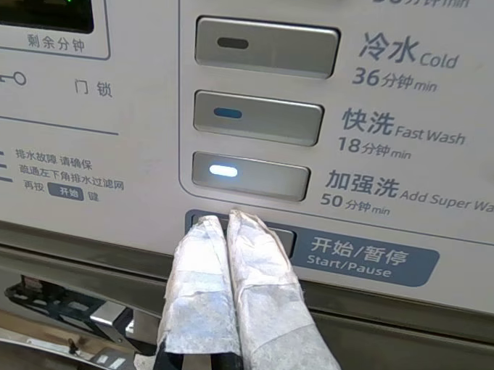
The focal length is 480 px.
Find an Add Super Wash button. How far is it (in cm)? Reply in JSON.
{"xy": [250, 175], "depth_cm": 12.8}
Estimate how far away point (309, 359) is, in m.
0.08
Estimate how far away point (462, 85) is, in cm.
10.4
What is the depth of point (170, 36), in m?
0.11
